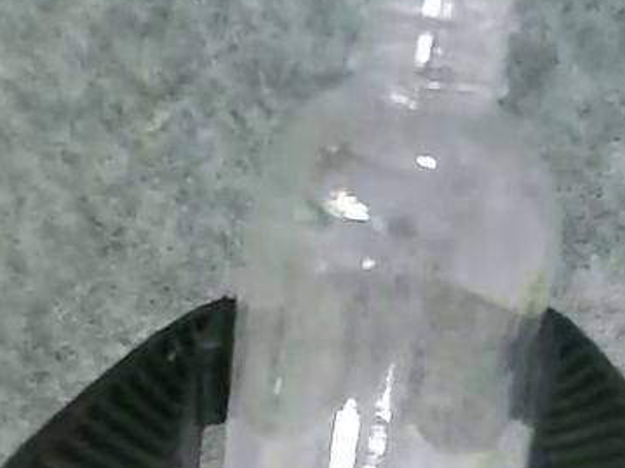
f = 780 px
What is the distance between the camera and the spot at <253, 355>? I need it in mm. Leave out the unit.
141

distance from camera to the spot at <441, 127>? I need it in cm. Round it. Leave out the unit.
13

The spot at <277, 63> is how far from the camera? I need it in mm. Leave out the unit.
132

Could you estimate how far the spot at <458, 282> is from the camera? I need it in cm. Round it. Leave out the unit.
14

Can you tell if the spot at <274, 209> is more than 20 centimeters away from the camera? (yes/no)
no

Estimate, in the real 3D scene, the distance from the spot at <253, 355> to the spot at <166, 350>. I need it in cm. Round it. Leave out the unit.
3

